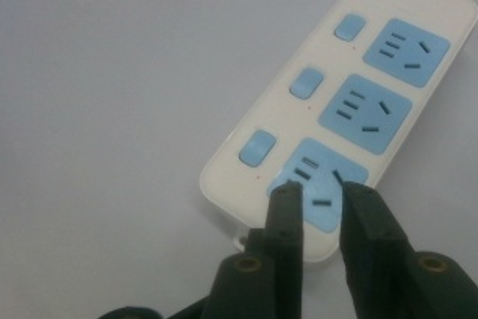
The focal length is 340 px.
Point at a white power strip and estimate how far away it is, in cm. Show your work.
Location: (317, 136)
Opposite edges: (282, 72), (398, 145)
Apparent size = √((398 - 282)² + (145 - 72)²) = 137 px
Physical size ≈ 6.9 cm
Distance = focal length × physical size / apparent size = 340 × 6.9 / 137 = 17.1 cm
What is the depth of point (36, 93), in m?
0.212
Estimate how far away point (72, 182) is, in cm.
19.1
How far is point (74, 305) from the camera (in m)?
0.169
